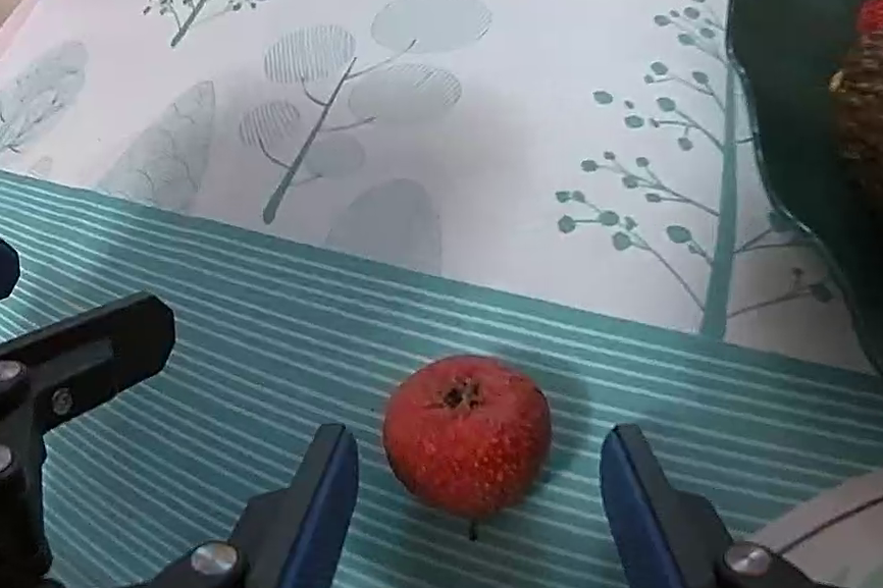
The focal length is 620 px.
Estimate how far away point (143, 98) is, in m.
0.225
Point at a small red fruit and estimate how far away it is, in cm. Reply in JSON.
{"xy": [467, 434], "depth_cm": 11.3}
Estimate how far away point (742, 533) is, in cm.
11.8
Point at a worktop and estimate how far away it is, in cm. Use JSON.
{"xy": [314, 86], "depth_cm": 20.2}
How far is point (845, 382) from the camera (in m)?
0.127
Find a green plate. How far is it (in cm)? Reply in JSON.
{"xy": [783, 4], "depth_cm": 15.5}
